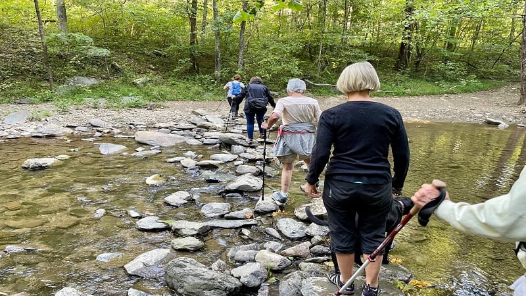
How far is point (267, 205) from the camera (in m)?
5.26
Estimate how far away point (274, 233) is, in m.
4.55
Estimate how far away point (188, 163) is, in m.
7.60
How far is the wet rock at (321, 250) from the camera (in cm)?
401.6
